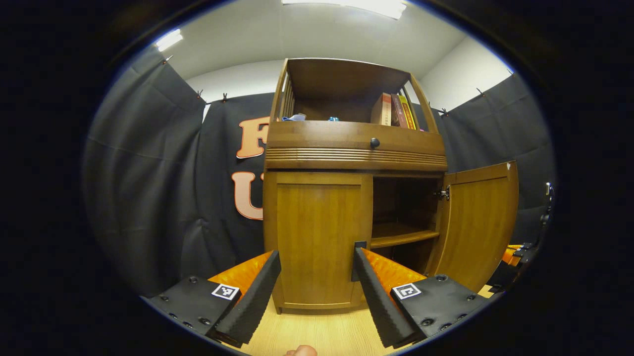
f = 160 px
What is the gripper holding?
Nothing
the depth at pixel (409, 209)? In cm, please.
64.0 cm
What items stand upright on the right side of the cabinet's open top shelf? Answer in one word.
Books
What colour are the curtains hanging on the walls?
Black
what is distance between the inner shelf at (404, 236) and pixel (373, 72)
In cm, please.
85.5 cm
